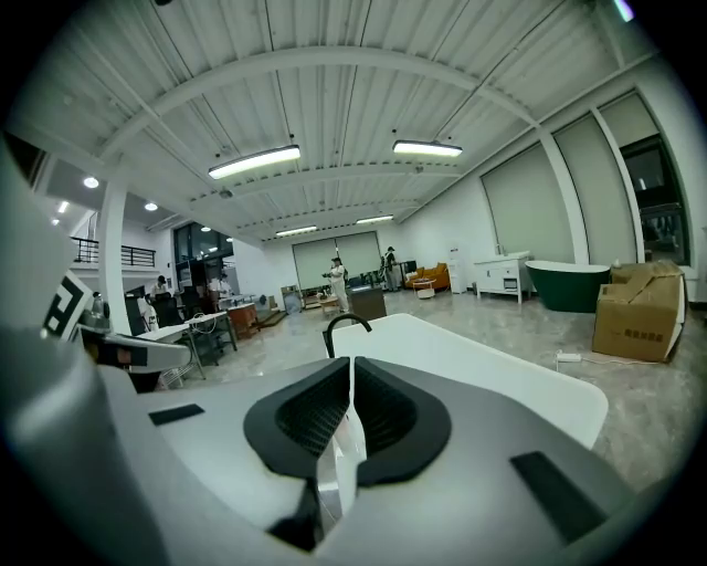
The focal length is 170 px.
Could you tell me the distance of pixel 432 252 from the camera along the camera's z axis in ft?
15.944

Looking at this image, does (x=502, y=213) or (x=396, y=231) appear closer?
(x=502, y=213)

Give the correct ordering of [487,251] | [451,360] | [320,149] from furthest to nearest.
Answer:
[487,251] > [320,149] > [451,360]

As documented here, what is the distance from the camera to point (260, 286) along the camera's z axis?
500.2cm

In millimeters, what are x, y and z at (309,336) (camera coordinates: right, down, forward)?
(-854, 1065, 2929)

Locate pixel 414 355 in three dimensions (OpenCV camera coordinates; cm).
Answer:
(28.2, 36.9, 74.0)

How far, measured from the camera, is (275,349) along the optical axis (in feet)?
8.165

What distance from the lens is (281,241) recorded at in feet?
16.631

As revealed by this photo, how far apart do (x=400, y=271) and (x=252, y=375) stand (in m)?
4.817

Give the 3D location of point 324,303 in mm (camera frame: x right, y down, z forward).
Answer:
(-813, 624, 4170)

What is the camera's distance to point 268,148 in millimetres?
1726

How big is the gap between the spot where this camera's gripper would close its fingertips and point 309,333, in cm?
329.8

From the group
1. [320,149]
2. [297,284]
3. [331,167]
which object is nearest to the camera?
[320,149]

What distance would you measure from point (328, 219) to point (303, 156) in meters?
2.709

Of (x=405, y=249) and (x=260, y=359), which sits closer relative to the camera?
(x=260, y=359)

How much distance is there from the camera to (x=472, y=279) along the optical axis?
3558mm

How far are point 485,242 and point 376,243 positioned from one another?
3.145 metres

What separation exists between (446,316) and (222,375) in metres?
3.433

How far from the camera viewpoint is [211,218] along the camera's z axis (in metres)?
2.736

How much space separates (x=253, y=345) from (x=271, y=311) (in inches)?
96.58

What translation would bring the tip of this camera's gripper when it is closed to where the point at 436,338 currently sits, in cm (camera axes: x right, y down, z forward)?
(45.4, 27.9, 73.9)

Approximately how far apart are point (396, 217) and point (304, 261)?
10.799 feet

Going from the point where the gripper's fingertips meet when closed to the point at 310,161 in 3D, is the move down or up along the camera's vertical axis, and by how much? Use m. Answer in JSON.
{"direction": "up", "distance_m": 1.869}

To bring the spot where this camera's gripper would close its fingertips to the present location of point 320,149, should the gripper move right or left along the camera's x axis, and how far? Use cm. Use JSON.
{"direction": "left", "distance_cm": 50.1}

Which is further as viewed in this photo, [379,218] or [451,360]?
[379,218]

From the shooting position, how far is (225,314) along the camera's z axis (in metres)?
2.506

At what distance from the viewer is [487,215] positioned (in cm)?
280.4
